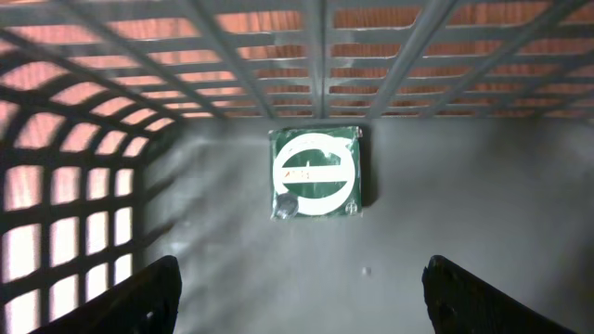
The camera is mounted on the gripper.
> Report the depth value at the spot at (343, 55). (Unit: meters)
0.119 meters
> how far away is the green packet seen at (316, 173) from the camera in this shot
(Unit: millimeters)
216 millimeters
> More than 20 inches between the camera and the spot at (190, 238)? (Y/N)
N
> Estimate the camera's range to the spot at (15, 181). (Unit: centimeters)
14.5 centimeters
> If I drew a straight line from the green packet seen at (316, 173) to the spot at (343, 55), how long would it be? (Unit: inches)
4.3 inches
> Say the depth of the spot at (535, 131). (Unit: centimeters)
21.5 centimeters
